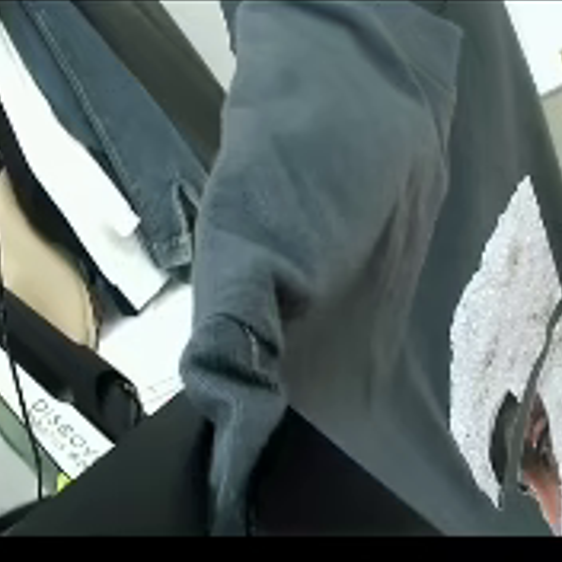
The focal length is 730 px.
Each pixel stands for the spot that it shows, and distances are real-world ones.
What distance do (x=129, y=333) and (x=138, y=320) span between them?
28 mm

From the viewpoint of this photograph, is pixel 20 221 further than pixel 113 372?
Yes

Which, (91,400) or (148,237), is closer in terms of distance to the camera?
(91,400)

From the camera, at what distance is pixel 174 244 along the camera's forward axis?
1.052 meters

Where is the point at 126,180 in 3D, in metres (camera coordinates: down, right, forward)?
(-0.140, -0.215, 1.011)

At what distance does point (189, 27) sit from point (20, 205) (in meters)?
0.335

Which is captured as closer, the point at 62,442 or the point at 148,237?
the point at 62,442

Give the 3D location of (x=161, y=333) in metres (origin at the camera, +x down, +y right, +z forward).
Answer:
(0.074, -0.167, 1.009)

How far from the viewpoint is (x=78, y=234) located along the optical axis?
1.017 meters

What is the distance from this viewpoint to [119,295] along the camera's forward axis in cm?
107.1

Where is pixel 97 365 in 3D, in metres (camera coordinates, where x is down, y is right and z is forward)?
(0.076, -0.164, 0.640)

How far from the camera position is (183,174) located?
1011 millimetres

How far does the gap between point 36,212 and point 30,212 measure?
0.037ft

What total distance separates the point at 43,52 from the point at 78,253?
282mm

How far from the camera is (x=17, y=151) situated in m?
0.969

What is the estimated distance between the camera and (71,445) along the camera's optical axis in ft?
2.013

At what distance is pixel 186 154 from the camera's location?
100.2 centimetres

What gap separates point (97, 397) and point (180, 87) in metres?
0.508

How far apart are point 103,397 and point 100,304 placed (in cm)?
49.9

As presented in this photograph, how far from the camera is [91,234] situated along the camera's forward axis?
1022 mm

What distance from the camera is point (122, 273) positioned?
1053 millimetres
